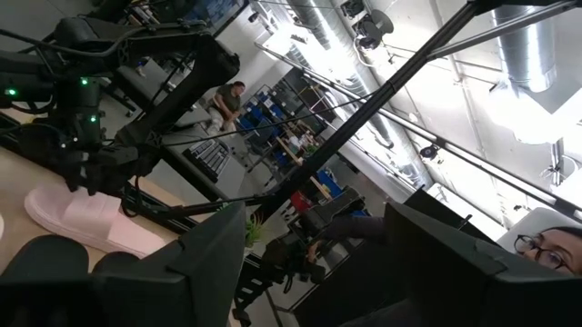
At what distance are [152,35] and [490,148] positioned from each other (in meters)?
4.34

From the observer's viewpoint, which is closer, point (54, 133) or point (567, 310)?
point (567, 310)

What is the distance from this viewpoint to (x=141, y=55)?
1.537 feet

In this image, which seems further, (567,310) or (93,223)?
(93,223)

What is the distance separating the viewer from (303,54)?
498.8cm

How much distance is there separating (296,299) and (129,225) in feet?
8.75

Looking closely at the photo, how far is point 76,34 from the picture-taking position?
1.311 ft

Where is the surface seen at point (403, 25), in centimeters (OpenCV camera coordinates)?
(129.5, -165.7, 344.5)

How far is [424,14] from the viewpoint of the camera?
10.115 feet

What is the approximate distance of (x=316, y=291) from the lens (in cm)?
277.1

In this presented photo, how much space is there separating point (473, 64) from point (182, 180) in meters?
3.24

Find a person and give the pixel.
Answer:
[546, 250]

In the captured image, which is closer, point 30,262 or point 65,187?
point 30,262

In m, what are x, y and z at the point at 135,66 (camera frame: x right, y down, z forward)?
(-0.553, -0.350, 1.025)

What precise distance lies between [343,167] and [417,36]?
246.3 cm

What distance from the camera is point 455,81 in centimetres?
338.4

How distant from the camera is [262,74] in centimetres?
497.4

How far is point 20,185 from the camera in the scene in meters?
0.48
